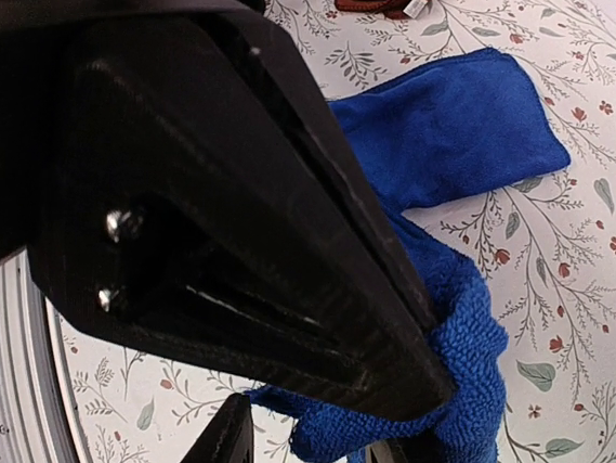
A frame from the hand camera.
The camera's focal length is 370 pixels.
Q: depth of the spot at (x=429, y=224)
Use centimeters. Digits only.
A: 26.1
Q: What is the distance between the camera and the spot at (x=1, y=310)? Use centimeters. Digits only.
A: 30.3
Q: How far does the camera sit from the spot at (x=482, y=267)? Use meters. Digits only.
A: 0.243
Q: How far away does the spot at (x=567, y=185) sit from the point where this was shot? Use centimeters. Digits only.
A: 24.9
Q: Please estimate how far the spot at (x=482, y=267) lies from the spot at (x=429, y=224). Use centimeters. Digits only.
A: 5.0
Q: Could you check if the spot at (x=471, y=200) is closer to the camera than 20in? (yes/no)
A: Yes.
